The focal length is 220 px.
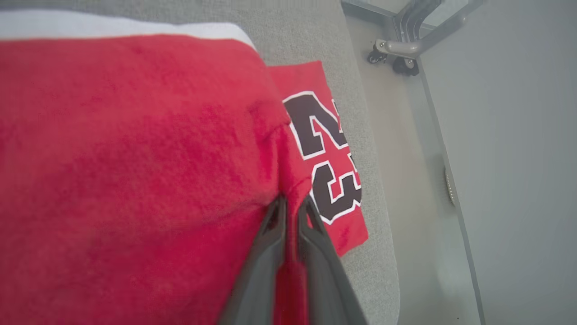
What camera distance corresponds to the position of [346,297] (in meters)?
0.056

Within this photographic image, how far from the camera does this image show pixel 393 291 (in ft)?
0.684

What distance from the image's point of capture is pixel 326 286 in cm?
6.0

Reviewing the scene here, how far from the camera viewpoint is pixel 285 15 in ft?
0.660

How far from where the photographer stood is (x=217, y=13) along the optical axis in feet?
0.546

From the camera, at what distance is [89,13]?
4.95 inches

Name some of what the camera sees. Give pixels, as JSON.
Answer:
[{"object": "black letters", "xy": [306, 133]}]

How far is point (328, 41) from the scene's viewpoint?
0.225 m
